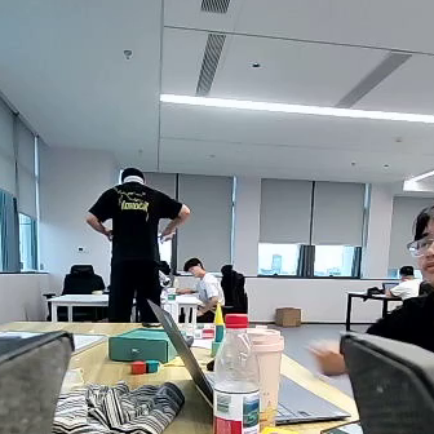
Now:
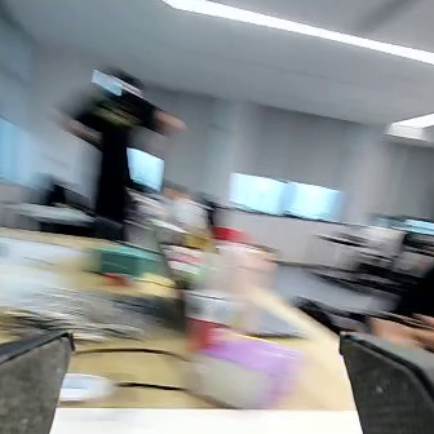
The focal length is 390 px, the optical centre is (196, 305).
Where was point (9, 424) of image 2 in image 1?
on the gripper
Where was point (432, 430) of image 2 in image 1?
on the gripper
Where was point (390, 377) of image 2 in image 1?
on the gripper
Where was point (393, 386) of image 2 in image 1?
on the gripper
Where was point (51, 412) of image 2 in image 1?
on the gripper
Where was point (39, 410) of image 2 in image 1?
on the gripper
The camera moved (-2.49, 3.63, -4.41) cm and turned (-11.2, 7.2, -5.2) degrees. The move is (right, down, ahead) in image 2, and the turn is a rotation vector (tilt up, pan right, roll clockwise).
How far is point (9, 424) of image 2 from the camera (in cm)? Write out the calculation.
Same point in image 1: it moves with the camera, so can't triangulate
Depth ≈ 7.0 cm
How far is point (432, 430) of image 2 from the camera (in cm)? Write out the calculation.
Same point in image 1: it moves with the camera, so can't triangulate
Depth ≈ 6.2 cm
